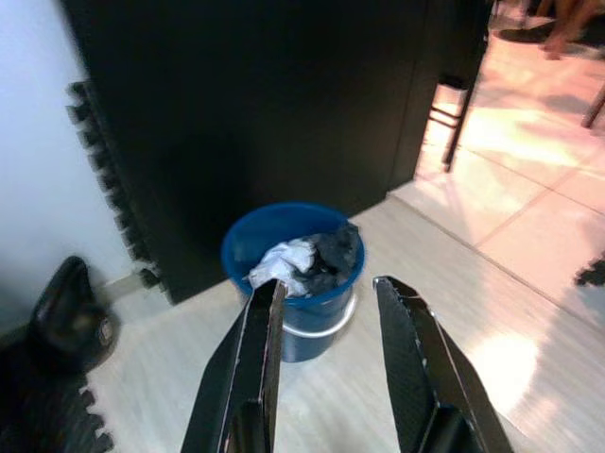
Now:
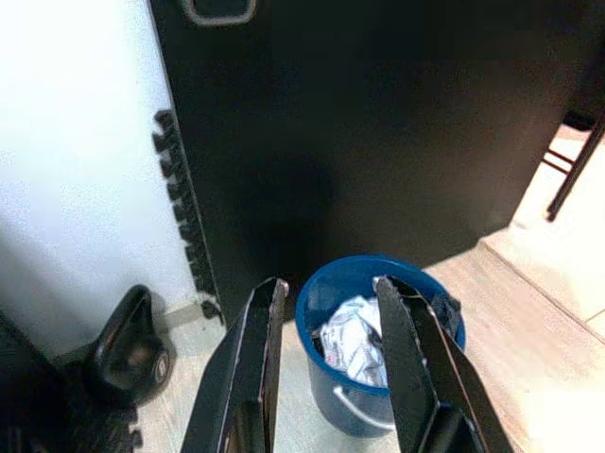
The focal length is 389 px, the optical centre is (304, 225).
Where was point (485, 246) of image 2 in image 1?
[394, 198]
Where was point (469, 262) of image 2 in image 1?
[382, 213]
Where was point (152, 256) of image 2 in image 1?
[83, 228]
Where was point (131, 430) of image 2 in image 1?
[82, 392]
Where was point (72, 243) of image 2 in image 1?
out of view
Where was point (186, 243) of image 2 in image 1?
[116, 213]
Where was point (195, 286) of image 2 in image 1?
[130, 255]
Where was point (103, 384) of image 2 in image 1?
[49, 346]
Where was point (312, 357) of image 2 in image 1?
[239, 288]
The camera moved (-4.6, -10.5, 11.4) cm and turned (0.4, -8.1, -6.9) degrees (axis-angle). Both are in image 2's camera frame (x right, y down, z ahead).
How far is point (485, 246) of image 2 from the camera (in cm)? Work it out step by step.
Match in image 1: (394, 198)
Lens distortion: small
Without the rotation = (394, 198) rotated by (-0.4, 8.1, 6.9) degrees = (457, 214)
Disparity in y = 214 - 246 = -32 px
Pixels from centre = 214 - 225 = -11 px
Depth = (focal length × move down - pixels from centre × move ahead) / disparity = (389 × (-10.5) - (-11) × 11.4) / (-32) = (-4084.5 - (-125.4)) / (-32) = -3959.1 / (-32) = 123.7 cm
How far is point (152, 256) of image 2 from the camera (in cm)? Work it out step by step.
Match in image 1: (83, 228)
Lens distortion: small
Without the rotation = (83, 228) rotated by (-0.4, 8.1, 6.9) degrees = (152, 209)
Disparity in y = 209 - 256 = -47 px
Pixels from centre = 209 - 225 = -16 px
Depth = (focal length × move down - pixels from centre × move ahead) / disparity = (389 × (-10.5) - (-16) × 11.4) / (-47) = (-4084.5 - (-182.4)) / (-47) = -3902.1 / (-47) = 83.0 cm
